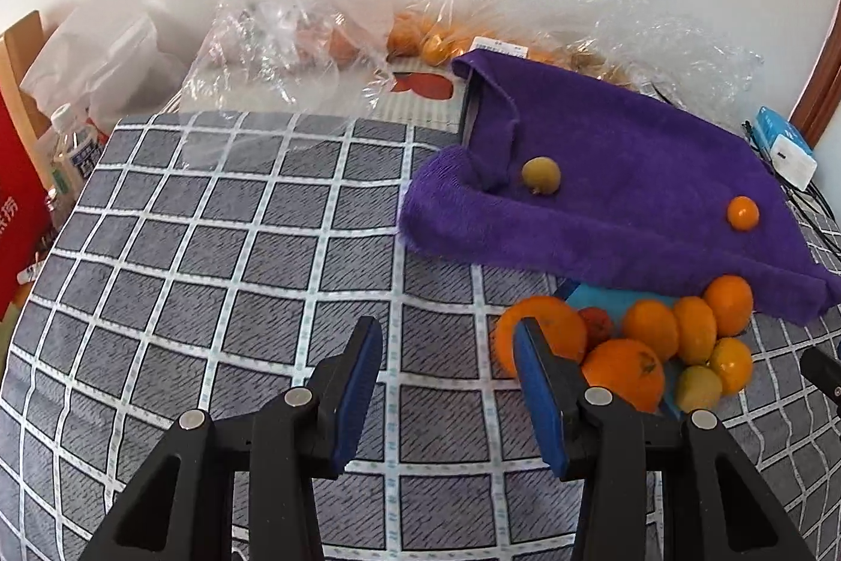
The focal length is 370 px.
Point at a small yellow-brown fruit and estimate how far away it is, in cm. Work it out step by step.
Pixel: (541, 174)
Endpoints: (541, 156), (541, 194)
Size in pixels = 194 - 156 = 38 px
Physical size ≈ 2.4 cm
Depth = focal length · physical size / size in pixels = 370 · 2.4 / 38 = 23.4 cm
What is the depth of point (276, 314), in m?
0.16
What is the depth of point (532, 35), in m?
0.35
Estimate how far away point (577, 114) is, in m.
0.32
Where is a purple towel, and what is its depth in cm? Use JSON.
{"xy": [651, 177], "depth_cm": 27.6}
